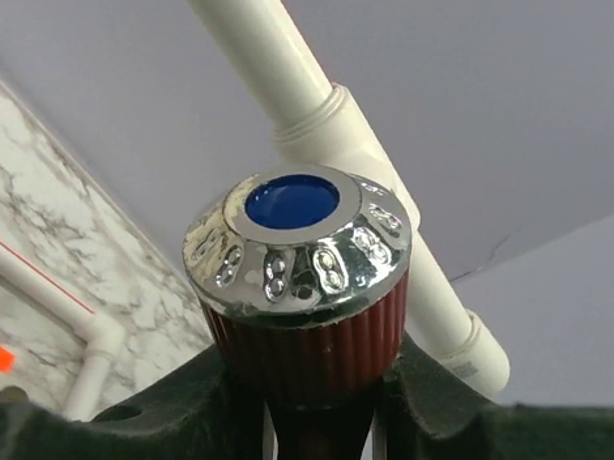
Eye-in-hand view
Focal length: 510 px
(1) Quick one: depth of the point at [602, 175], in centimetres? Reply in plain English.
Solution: The point at [602, 175] appears at a camera distance of 61.4 cm.
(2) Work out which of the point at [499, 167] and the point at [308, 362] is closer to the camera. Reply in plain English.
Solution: In this photo, of the point at [499, 167] and the point at [308, 362], the one closer to the camera is the point at [308, 362].
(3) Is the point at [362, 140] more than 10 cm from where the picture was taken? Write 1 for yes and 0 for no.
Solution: 1
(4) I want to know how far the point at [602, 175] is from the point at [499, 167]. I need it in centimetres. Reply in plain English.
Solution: The segment joining the point at [602, 175] and the point at [499, 167] has a length of 13.1 cm.
